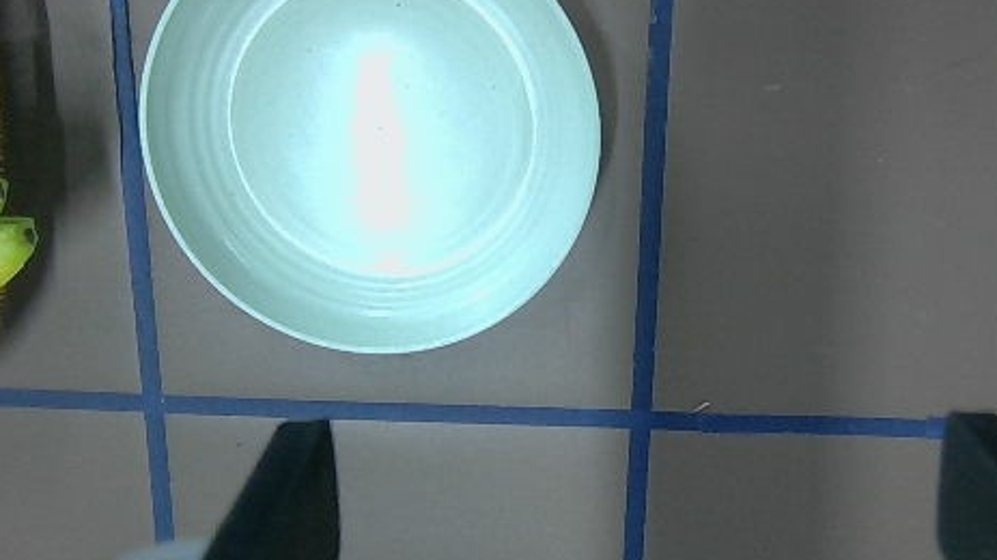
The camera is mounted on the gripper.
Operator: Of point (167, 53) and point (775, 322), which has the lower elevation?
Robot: point (775, 322)
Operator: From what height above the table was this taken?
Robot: 44.4 cm
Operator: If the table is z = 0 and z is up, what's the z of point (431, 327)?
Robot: 1.9 cm
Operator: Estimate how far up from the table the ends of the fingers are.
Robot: 30.0 cm
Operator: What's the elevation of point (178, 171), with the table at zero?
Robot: 2.0 cm
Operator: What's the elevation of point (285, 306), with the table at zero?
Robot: 1.9 cm
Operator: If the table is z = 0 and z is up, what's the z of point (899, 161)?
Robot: 0.0 cm
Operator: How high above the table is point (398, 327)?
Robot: 1.8 cm
